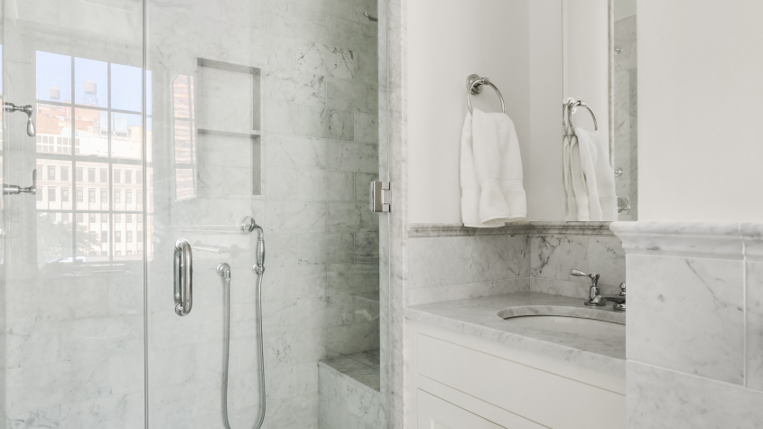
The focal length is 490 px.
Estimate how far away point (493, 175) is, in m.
1.518
